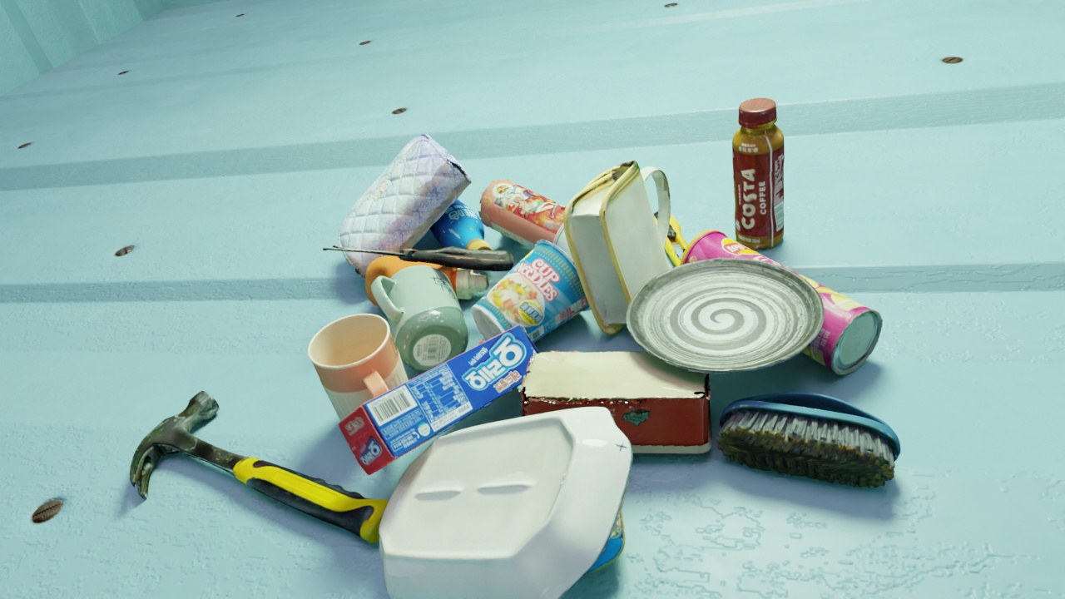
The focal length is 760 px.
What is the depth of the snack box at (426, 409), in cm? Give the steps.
Opposite edges: (350, 448), (531, 342)
True span ≈ 19.7 cm
Span in pixels = √((531 - 350)² + (448 - 342)²) = 210 px
Depth = focal length × true span / span in pixels = 760 × 19.7 / 210 = 71.3 cm
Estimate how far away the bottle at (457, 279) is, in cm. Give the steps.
Opposite edges: (365, 282), (486, 275)
True span ≈ 15.1 cm
Span in pixels = √((486 - 365)² + (282 - 275)²) = 121 px
Depth = focal length × true span / span in pixels = 760 × 15.1 / 121 = 94.8 cm
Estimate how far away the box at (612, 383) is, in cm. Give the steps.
Opposite edges: (521, 402), (709, 402)
True span ≈ 17.2 cm
Span in pixels = 709 - 521 = 188 px
Depth = focal length × true span / span in pixels = 760 × 17.2 / 188 = 69.5 cm
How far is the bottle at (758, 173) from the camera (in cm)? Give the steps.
Opposite edges: (759, 98), (759, 250)
True span ≈ 17.7 cm
Span in pixels = 250 - 98 = 152 px
Depth = focal length × true span / span in pixels = 760 × 17.7 / 152 = 88.5 cm
